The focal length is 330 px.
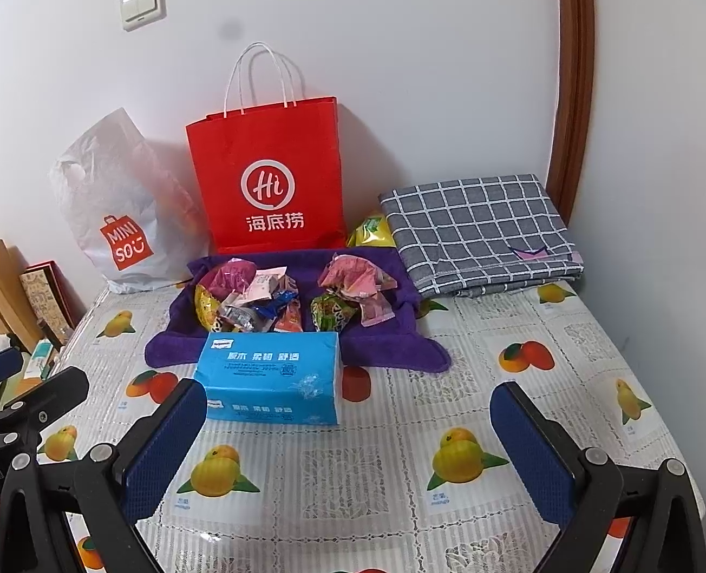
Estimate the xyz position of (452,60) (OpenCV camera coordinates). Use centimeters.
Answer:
(17.6, -39.5, 46.8)

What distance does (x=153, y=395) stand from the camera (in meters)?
0.351

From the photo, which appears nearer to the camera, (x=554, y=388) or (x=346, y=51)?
(x=554, y=388)

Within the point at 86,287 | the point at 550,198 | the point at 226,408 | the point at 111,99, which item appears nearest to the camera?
the point at 226,408

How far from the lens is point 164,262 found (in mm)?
503

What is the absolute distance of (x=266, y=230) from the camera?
0.527 m

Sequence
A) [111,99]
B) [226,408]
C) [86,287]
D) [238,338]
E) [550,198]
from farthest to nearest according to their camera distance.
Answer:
[86,287], [550,198], [111,99], [238,338], [226,408]

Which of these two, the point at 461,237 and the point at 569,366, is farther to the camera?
the point at 461,237

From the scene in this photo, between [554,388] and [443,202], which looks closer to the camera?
[554,388]

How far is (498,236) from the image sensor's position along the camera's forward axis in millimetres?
542

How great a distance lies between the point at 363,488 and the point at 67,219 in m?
0.621

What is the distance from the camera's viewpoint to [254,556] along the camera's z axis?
21.0 centimetres

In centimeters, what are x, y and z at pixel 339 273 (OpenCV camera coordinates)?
(-1.6, -1.6, 40.7)

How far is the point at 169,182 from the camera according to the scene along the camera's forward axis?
0.478m

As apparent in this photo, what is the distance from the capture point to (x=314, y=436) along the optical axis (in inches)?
12.44

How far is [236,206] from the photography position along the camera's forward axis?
49.7 centimetres

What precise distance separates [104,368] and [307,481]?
1.145 ft

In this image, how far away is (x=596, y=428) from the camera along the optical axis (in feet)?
0.905

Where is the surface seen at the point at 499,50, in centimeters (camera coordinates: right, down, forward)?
(26.9, -43.1, 45.1)

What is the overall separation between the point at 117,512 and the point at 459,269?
0.490 m

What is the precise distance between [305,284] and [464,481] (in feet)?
1.199

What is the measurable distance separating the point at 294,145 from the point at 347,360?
1.005 feet

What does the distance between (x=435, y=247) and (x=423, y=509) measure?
1.250 ft
